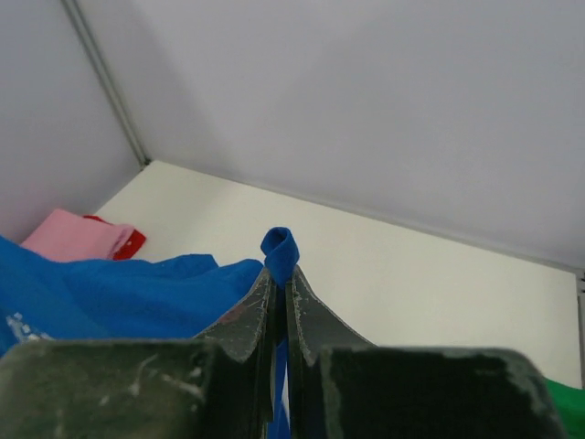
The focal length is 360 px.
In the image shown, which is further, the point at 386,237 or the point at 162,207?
the point at 162,207

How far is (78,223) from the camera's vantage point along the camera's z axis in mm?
852

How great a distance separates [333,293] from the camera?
72.5 centimetres

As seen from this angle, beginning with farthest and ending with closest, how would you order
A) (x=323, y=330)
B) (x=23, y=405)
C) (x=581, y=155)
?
(x=581, y=155) > (x=323, y=330) > (x=23, y=405)

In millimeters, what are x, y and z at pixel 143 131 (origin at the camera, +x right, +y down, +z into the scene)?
(-439, -269, 1048)

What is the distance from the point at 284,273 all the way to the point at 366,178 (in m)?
0.710

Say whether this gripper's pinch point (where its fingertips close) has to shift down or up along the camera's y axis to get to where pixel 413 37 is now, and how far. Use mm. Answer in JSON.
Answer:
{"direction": "up", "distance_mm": 318}

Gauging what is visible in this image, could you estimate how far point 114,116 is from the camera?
1.002 m

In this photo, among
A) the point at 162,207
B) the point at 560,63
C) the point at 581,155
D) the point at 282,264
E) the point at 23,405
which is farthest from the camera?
the point at 162,207

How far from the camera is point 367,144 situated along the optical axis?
0.744 m

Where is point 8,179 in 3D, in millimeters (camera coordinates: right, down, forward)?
(-642, -97, 801)

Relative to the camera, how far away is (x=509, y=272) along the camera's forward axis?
729 mm

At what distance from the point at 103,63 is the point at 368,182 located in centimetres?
73.3

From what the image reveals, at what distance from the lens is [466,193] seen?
2.379 ft

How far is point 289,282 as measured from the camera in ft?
0.389

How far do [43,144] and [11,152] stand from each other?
2.85 inches

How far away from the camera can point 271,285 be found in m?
0.115

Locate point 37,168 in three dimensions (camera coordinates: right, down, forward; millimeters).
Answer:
(-613, -129, 850)

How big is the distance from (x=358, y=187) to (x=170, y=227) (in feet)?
1.536

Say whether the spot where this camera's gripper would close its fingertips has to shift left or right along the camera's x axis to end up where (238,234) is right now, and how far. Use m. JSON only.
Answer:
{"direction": "left", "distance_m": 0.125}

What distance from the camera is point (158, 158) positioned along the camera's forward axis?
111.0cm

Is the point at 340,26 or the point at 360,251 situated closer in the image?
the point at 340,26

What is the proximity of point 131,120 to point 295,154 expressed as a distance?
52.5 cm

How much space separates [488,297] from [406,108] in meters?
0.398

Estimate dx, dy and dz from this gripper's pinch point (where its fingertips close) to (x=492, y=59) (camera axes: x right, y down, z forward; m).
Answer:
(0.311, -0.270, 0.395)

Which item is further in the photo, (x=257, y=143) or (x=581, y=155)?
(x=257, y=143)

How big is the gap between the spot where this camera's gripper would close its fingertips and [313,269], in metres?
0.626
